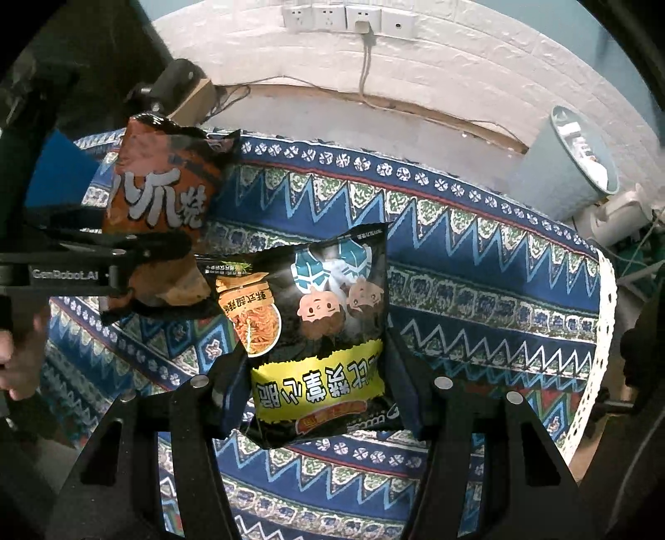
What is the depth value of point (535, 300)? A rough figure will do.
About 14 centimetres.

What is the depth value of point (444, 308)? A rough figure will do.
About 16 centimetres.

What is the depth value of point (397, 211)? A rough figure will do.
About 17 centimetres.

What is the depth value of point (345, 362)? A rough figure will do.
About 10 centimetres.

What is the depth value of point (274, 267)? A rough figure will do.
About 10 centimetres.

